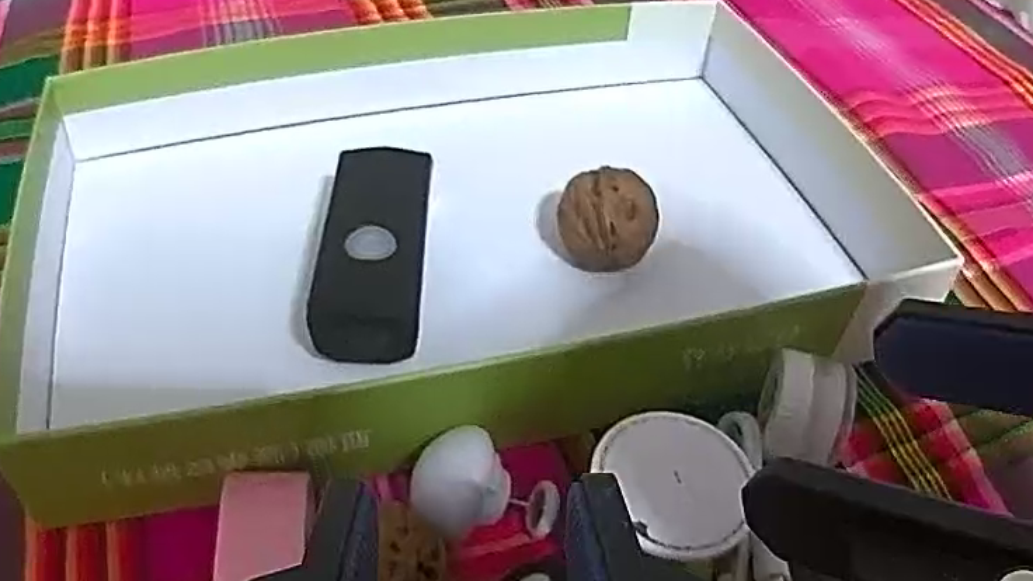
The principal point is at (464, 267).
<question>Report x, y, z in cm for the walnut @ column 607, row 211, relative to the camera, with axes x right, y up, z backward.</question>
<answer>(3.7, 1.9, -23.4)</answer>
